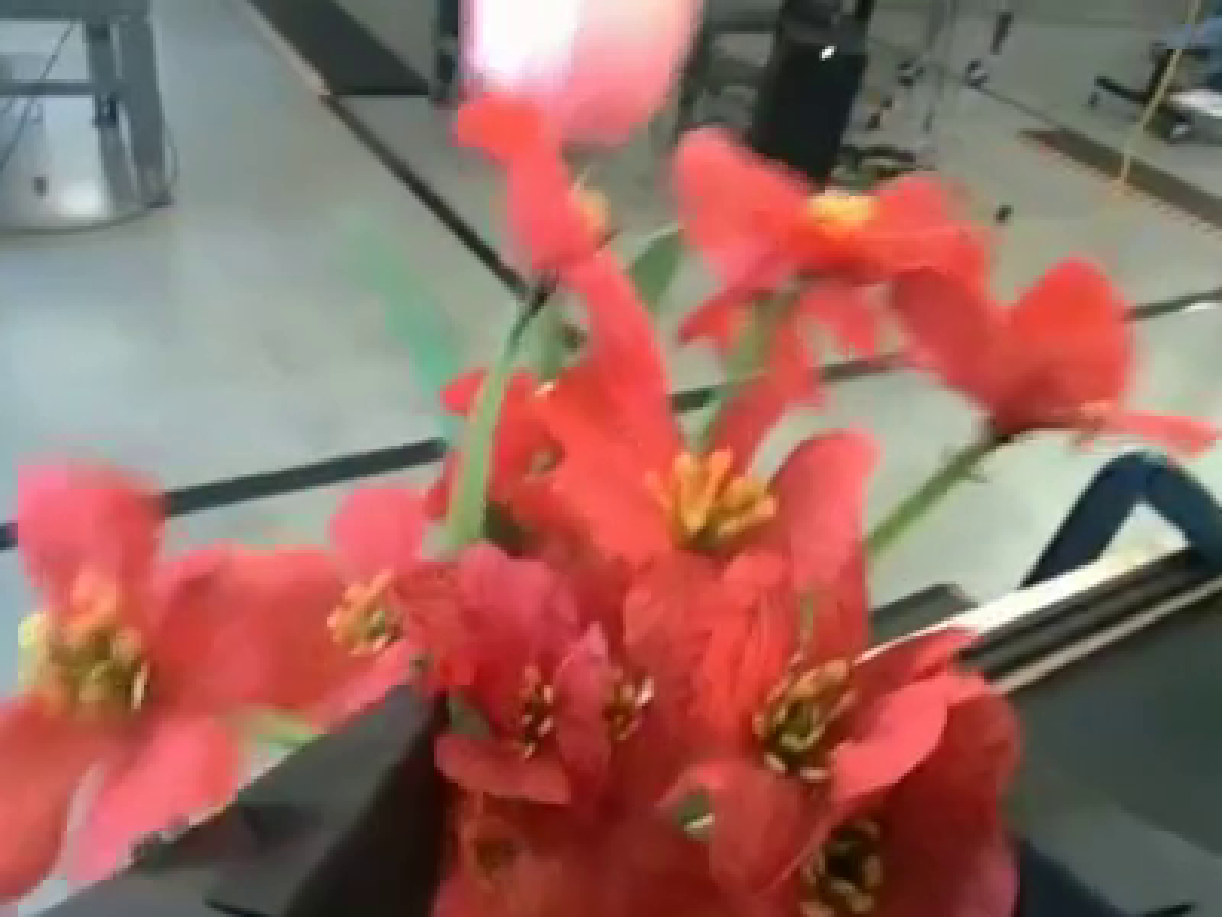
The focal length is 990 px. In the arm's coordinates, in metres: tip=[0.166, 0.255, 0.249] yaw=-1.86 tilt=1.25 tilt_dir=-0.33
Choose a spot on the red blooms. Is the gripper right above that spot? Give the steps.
Red blooms: pixel (710, 704)
Spot straight below the gripper: below the picture
Gap right in the picture ≈ 0.000 m
Gap up in the picture ≈ -0.015 m, ignoring height (the point only appears above the landing spot because of the viewpoint)
Picture right, in the arm's axes = (cos(yaw), sin(yaw)) = (cos(-1.86), sin(-1.86)) = (-0.285, -0.958)
Picture up, in the arm's axes = (-sin(yaw), cos(yaw)) = (0.958, -0.285)
Move = gap right × picture right + gap up × picture up = 0.000 × (-0.285, -0.958) + (-0.015) × (0.958, -0.285) = (-0.014, 0.004) m
Target = tip + move = (0.166, 0.255) + (-0.014, 0.004) = (0.152, 0.259) m
Length of the move = √((-0.014)² + 0.004²) = 0.015 m
Lined up (within 0.02 m)? 0.015 < 0.02, so yes
